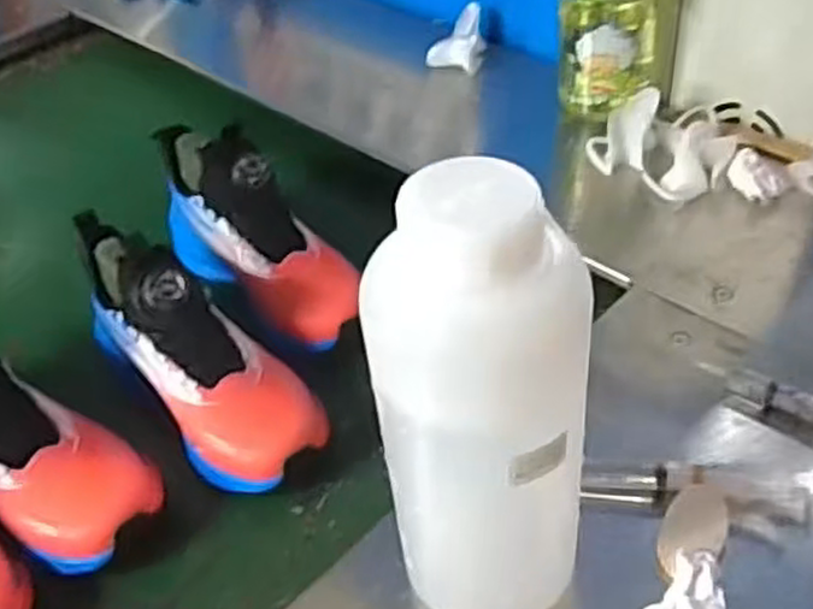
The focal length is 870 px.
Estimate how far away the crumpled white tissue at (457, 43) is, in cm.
88.7
